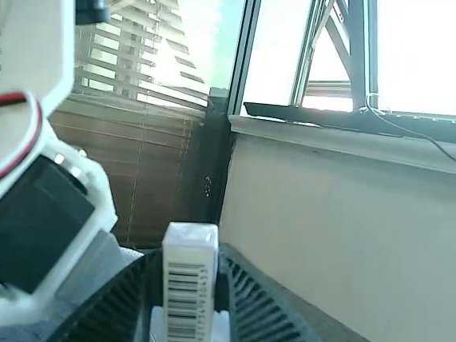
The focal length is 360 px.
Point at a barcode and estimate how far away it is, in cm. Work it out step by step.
Position in the image: (188, 304)
Opposite edges: (167, 302), (199, 304)
Span in the image = sqrt((199 - 167)^2 + (304 - 302)^2) = 32 px
Actual span ≈ 1.1 cm
Distance = focal length * actual span / span in the image = 360 * 1.1 / 32 = 12.4 cm
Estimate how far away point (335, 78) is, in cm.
107.8
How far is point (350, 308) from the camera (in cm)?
50.0
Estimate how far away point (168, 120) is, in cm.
69.1
